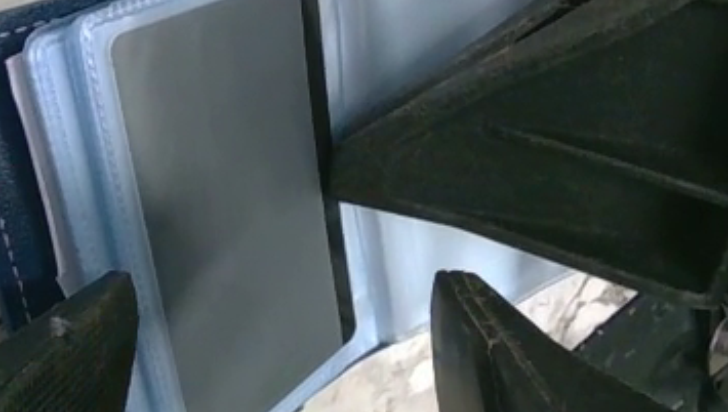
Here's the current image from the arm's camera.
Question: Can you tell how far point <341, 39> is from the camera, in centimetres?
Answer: 18.3 cm

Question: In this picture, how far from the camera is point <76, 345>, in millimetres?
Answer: 112 mm

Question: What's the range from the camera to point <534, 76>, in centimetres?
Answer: 16.5 cm

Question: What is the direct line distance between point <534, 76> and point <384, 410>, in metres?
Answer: 0.109 m

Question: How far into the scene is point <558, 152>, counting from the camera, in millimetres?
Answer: 172 mm

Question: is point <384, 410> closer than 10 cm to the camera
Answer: nope

